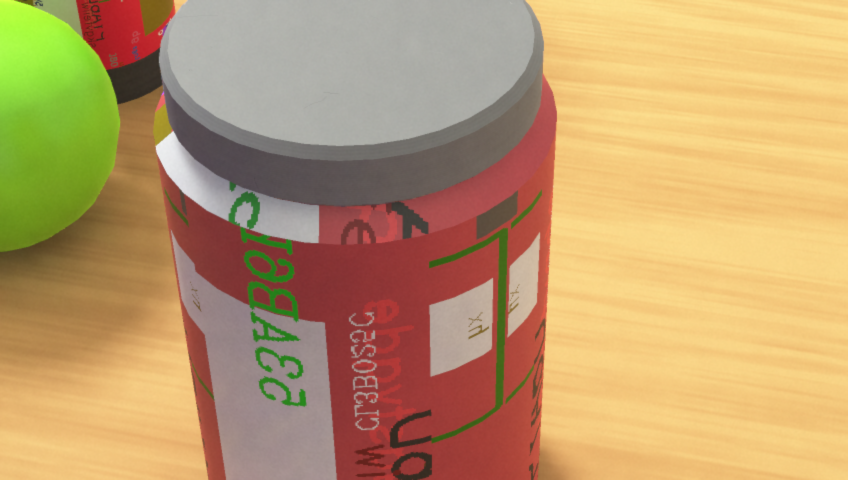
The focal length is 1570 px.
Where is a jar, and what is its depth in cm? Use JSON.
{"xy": [360, 234], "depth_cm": 30.5}
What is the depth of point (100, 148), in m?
0.464
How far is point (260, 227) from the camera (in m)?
0.308
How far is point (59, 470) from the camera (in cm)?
42.0
